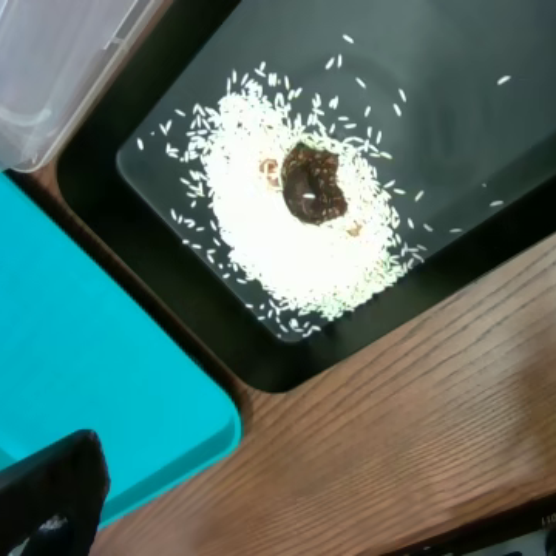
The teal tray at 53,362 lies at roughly 16.2 inches from the camera.
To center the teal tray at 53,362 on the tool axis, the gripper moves 9.4 inches to the left and 6.4 inches down.
